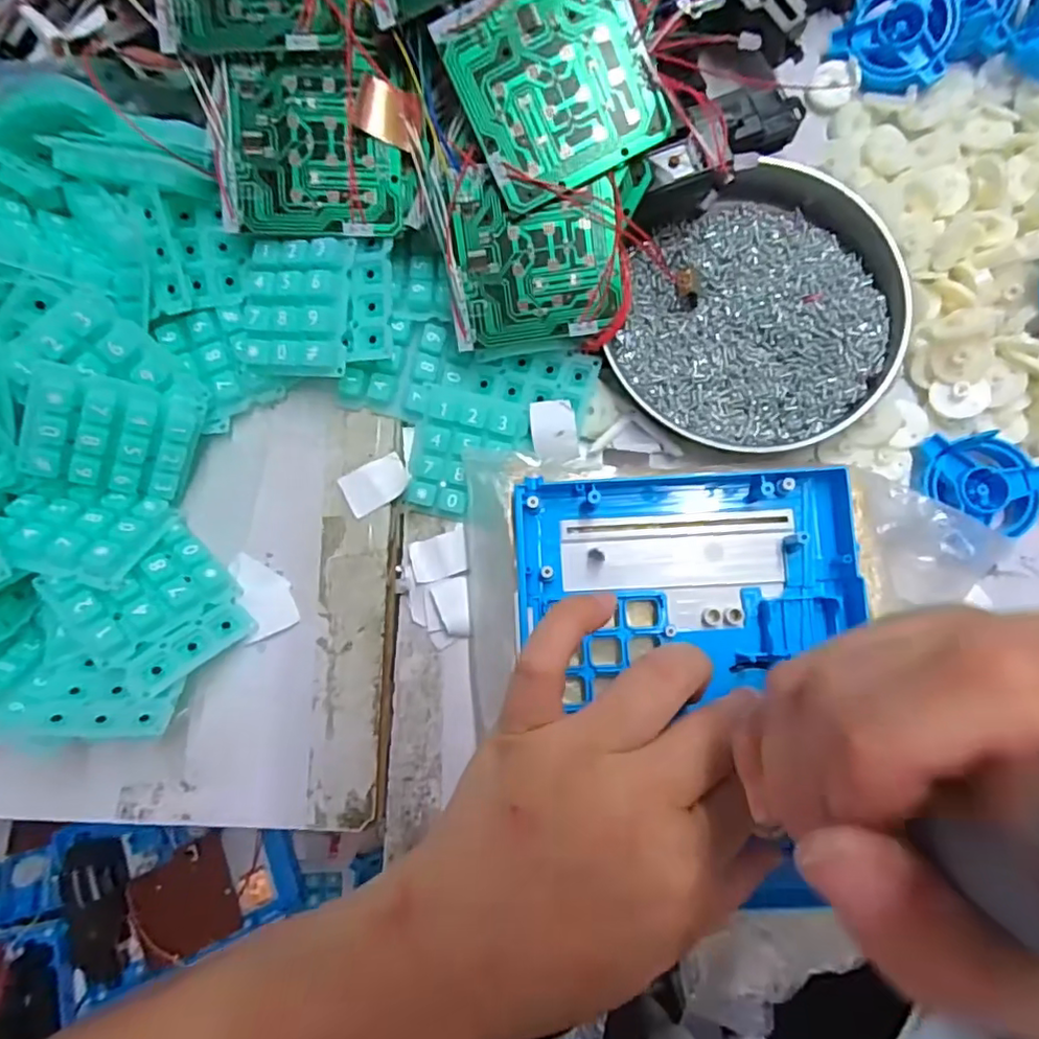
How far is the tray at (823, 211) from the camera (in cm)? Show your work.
Edge pixels: (605, 344), (909, 342)
Real size ≈ 14.3 cm
Size in the image = sqrt((909 - 605)^2 + (344 - 342)^2) = 304 px
Focal length ≈ 630 px
Depth = focal length * real size / size in the image = 630 * 14.3 / 304 = 29.6 cm
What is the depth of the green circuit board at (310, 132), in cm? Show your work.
Edge pixels: (222, 174), (416, 174)
Real size ≈ 8.1 cm
Size in the image = 416 - 222 = 194 px
Depth = focal length * real size / size in the image = 630 * 8.1 / 194 = 26.3 cm
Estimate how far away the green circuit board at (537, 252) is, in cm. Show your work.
Edge pixels: (486, 167), (486, 351)
Real size ≈ 7.9 cm
Size in the image = 351 - 167 = 184 px
Depth = focal length * real size / size in the image = 630 * 7.9 / 184 = 27.0 cm
